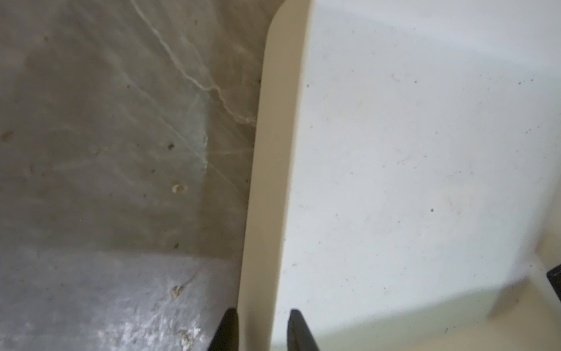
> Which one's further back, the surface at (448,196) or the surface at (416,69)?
I think the surface at (448,196).
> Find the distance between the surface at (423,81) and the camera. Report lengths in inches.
About 5.1 in from the camera.
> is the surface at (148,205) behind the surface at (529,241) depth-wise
nope
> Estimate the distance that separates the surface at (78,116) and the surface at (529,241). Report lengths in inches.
It comes to 11.4 in.
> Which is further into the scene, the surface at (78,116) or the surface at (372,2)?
It's the surface at (372,2).
